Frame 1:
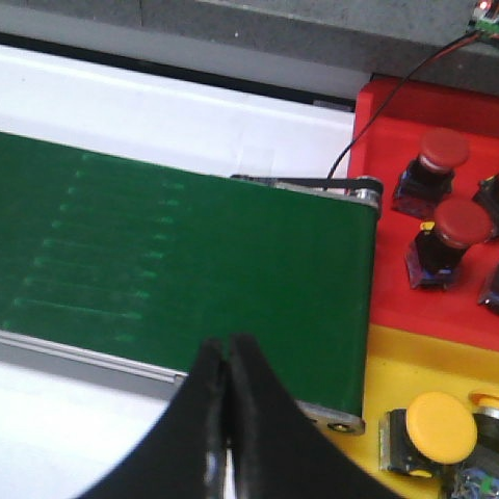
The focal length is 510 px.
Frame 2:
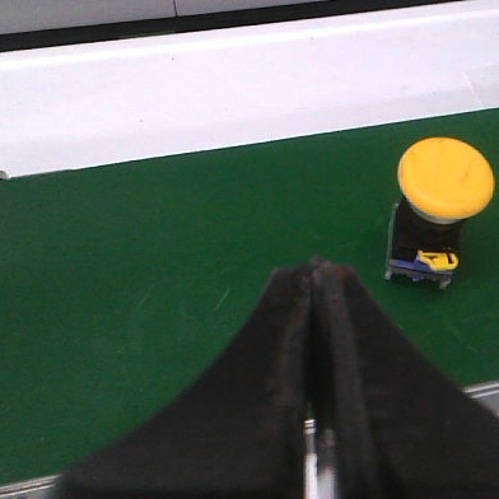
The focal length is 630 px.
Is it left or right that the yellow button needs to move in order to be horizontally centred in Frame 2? left
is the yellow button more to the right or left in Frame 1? right
